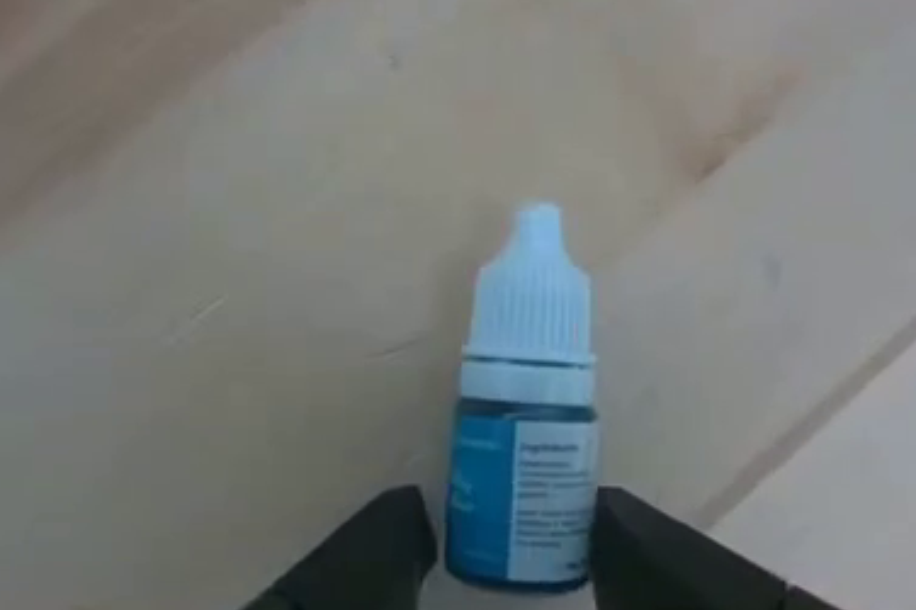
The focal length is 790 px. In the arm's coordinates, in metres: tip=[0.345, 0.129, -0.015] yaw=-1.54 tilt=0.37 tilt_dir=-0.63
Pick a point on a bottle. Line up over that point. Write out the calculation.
Bottle: at (523, 448)
Spot straight below the gripper: (503, 515)
Error right in the image ≈ -0.002 m
Error up in the image ≈ 0.011 m
Image right, in the arm's axes = (cos(yaw), sin(yaw)) = (cos(-1.54), sin(-1.54)) = (0.031, -1.000)
Image up, in the arm's axes = (-sin(yaw), cos(yaw)) = (1.000, 0.031)
Move = error right × image right + error up × image up = -0.002 × (0.031, -1.000) + 0.011 × (1.000, 0.031) = (0.011, 0.002) m
New position = tip + move = (0.345, 0.129) + (0.011, 0.002) = (0.356, 0.131) m
Distance to move = √(0.011² + 0.002²) = 0.011 m
Lined up before the move (within 0.02 m)? 0.011 < 0.02, so yes
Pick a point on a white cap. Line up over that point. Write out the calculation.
White cap: at (528, 365)
Spot straight below the gripper: (503, 515)
Error right in the image ≈ 0.000 m
Error up in the image ≈ 0.021 m
Image right, in the arm's axes = (cos(yaw), sin(yaw)) = (cos(-1.54), sin(-1.54)) = (0.031, -1.000)
Image up, in the arm's axes = (-sin(yaw), cos(yaw)) = (1.000, 0.031)
Move = error right × image right + error up × image up = 0.000 × (0.031, -1.000) + 0.021 × (1.000, 0.031) = (0.021, 0.001) m
New position = tip + move = (0.345, 0.129) + (0.021, 0.001) = (0.366, 0.130) m
Distance to move = √(0.021² + 0.001²) = 0.021 m
Lined up before the move (within 0.02 m)? 0.021 ≥ 0.02, so no
